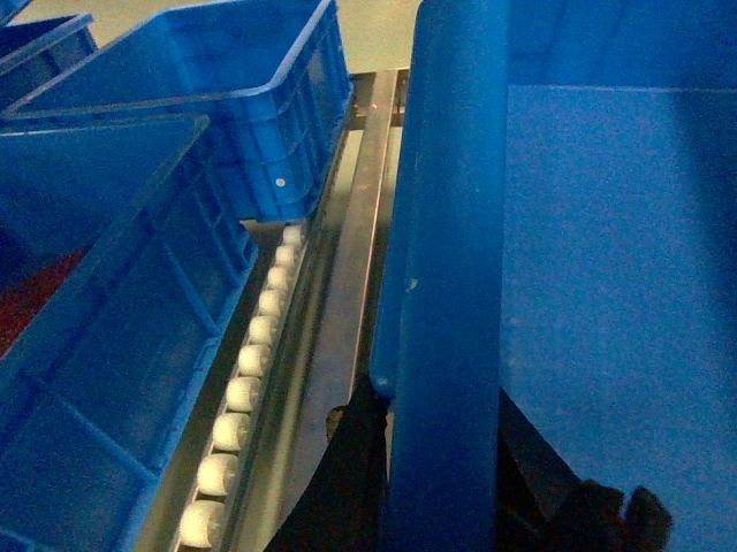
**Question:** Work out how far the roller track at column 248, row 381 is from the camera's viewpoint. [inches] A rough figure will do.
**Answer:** Somewhere near 16 in.

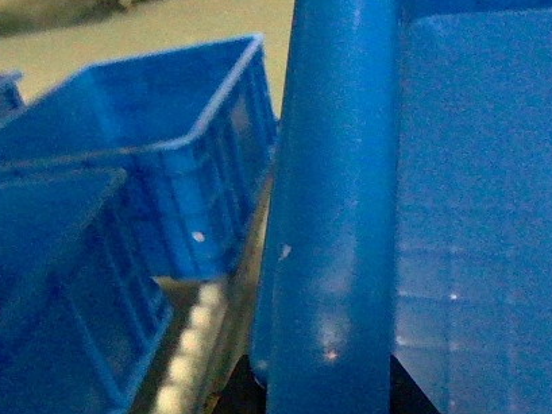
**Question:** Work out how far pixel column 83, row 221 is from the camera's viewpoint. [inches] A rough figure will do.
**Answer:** Somewhere near 16 in.

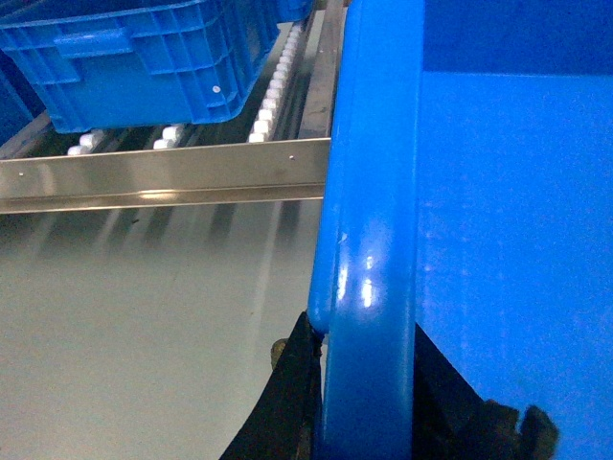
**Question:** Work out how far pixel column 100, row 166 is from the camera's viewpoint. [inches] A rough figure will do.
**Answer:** Somewhere near 22 in.

